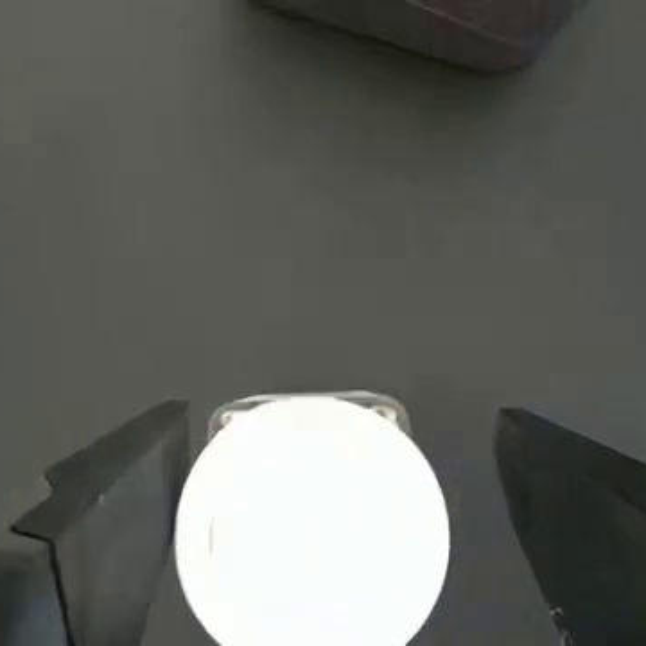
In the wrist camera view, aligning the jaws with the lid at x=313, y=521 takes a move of 0.007m to the left and 0.008m down.
